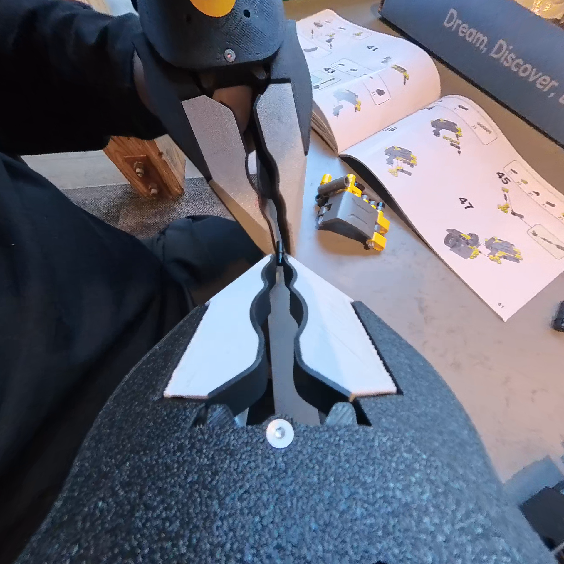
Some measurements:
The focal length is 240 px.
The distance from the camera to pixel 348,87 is 21 cm.
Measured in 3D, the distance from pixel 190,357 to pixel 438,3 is 38 cm.
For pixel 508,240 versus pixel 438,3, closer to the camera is pixel 508,240.
